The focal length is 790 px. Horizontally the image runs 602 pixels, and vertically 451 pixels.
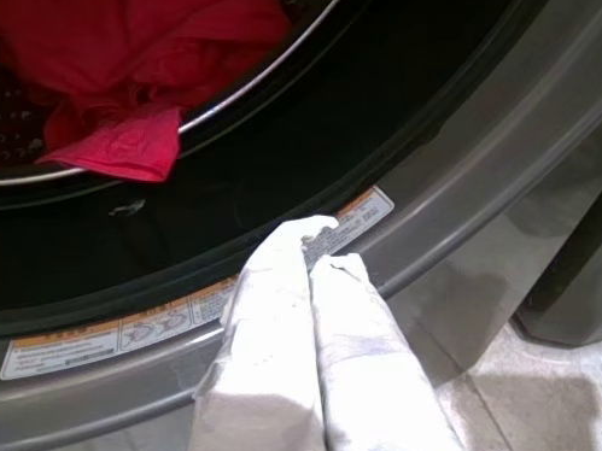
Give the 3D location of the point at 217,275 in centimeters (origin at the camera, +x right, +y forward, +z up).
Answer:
(-4.0, 37.3, -2.4)

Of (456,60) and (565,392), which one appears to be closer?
(456,60)

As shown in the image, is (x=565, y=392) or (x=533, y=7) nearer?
(x=533, y=7)

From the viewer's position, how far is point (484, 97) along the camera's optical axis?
0.402m

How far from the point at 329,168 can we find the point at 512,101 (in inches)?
3.76

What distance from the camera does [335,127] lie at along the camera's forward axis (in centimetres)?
45.1

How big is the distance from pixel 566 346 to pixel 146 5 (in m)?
0.564

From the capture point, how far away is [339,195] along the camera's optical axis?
0.406 meters

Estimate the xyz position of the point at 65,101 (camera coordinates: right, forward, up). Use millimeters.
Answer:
(-168, 558, 88)

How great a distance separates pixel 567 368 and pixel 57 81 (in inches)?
23.09

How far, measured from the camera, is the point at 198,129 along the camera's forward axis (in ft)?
1.580

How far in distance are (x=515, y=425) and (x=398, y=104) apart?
0.476m

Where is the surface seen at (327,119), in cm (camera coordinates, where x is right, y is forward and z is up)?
(1.4, 45.8, 5.9)

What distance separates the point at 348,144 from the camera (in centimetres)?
43.4

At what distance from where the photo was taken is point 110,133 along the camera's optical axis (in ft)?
1.427

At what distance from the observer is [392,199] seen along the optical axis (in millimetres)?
403

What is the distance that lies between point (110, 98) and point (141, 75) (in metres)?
0.031

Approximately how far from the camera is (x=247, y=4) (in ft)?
1.743

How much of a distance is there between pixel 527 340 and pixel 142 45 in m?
0.525

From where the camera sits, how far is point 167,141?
17.45 inches
